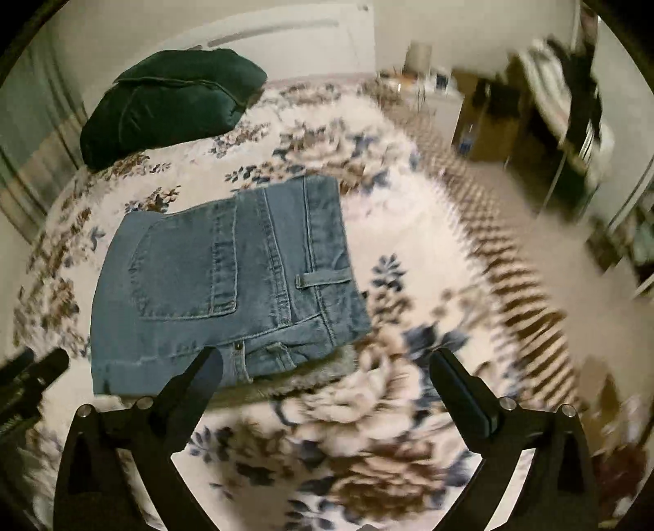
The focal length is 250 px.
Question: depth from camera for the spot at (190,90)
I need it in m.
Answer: about 0.607 m

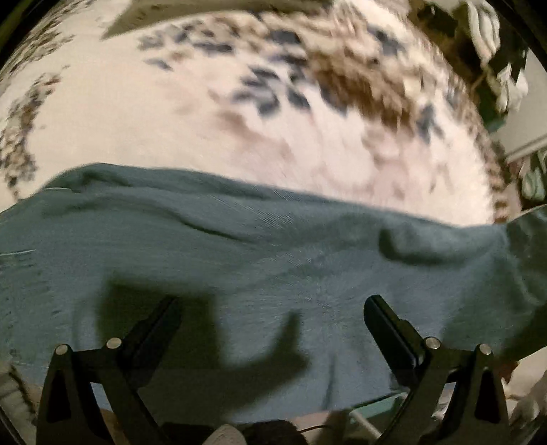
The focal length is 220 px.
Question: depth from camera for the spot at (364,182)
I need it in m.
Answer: about 0.191 m

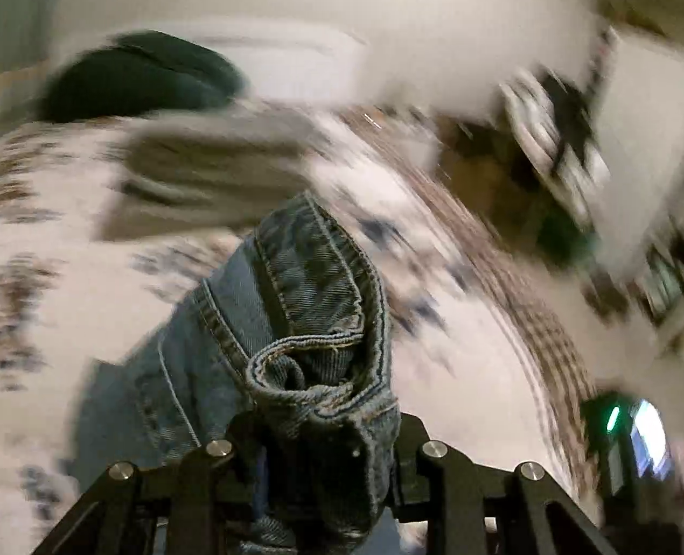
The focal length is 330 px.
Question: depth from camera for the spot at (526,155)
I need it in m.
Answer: about 1.648 m

